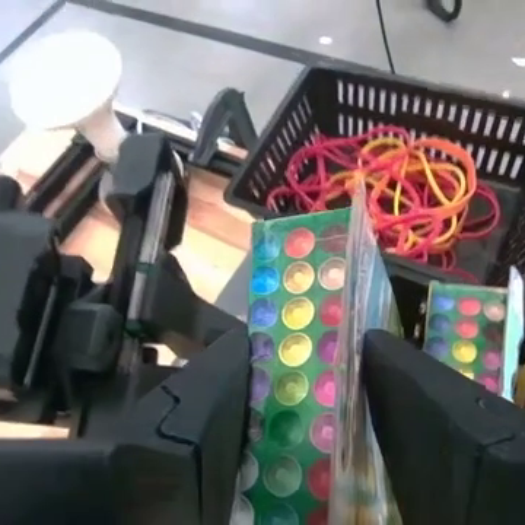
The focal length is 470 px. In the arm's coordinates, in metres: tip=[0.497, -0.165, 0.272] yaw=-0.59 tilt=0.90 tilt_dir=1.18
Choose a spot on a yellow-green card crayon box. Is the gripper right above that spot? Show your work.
Yellow-green card crayon box: pixel (312, 292)
Where the gripper would land: (317, 346)
Gap right in the image: about 0.002 m
Gap up in the image: about 0.007 m
Image right, in the arm's axes = (cos(yaw), sin(yaw)) = (cos(-0.59), sin(-0.59)) = (0.831, -0.556)
Image up, in the arm's axes = (-sin(yaw), cos(yaw)) = (0.556, 0.831)
Move = gap right * image right + gap up * image up = 0.002 * (0.831, -0.556) + 0.007 * (0.556, 0.831) = (0.006, 0.005) m
Target = tip + move = (0.497, -0.165) + (0.006, 0.005) = (0.503, -0.160) m
Length of the move = sqrt(0.006^2 + 0.005^2) = 0.008 m
Lined up (within 0.02 m)? 0.008 < 0.02, so yes
